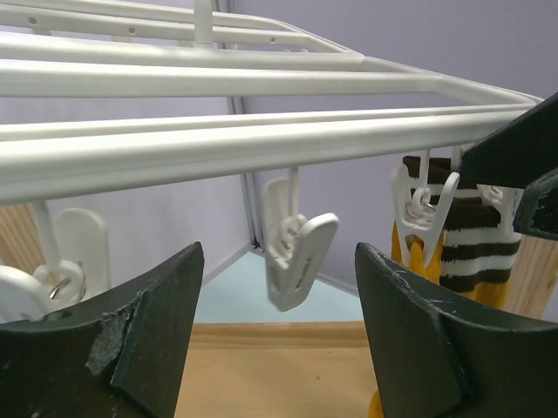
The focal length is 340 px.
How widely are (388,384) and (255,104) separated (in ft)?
2.21

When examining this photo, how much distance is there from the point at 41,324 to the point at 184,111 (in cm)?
61.9

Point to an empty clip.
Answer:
(292, 252)

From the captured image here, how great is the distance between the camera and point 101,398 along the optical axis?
70 millimetres

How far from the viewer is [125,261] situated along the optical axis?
595 mm

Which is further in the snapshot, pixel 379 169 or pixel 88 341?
pixel 379 169

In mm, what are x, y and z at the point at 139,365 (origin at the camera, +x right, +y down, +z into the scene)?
(-36, 39, 85)

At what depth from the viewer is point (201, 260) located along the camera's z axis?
0.497ft

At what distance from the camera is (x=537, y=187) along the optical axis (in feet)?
0.28

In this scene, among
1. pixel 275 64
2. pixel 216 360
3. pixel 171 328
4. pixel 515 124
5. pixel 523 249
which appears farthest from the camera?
pixel 216 360

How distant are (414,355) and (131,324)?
0.230 ft

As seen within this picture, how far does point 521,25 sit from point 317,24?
0.951 feet

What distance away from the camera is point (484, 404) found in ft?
0.20

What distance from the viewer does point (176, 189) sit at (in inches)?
25.94

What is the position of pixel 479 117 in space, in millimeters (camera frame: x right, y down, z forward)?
(88, -42, 149)

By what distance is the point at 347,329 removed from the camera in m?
0.55

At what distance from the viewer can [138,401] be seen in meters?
0.08

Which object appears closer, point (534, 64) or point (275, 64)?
point (275, 64)
